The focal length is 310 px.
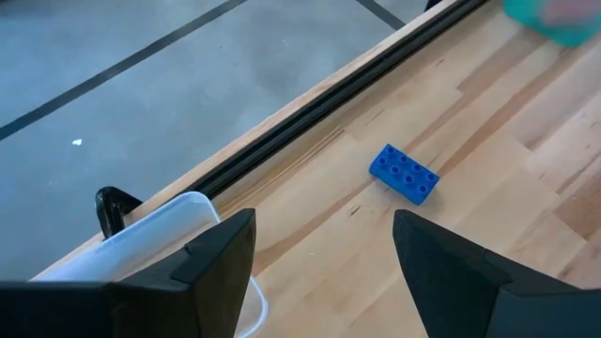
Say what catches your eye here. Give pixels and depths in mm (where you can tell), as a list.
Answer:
- clear tray [178, 221]
- blue brick [404, 175]: 311 mm

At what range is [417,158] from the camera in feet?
1.11

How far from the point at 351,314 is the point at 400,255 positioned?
20.7 cm

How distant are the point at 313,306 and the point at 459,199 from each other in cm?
18.5

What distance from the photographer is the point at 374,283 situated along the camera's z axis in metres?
0.29

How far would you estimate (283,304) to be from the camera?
28.5 centimetres

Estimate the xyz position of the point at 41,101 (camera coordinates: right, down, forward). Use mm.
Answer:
(-1293, -347, 1492)

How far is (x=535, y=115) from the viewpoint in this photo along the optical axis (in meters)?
0.35

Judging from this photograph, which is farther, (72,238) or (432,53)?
(72,238)

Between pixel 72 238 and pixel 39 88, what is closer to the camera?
pixel 72 238

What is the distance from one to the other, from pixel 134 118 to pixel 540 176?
5.017 feet

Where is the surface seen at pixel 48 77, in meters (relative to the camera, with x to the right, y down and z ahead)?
(-1.314, -0.488, 1.555)

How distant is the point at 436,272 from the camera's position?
3.13 inches

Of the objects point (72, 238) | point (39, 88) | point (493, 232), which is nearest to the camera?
point (493, 232)

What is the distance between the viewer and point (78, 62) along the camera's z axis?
158.5 centimetres

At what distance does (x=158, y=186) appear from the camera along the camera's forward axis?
1270 mm

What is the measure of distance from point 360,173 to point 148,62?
5.214 ft

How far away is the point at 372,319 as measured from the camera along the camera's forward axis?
276mm
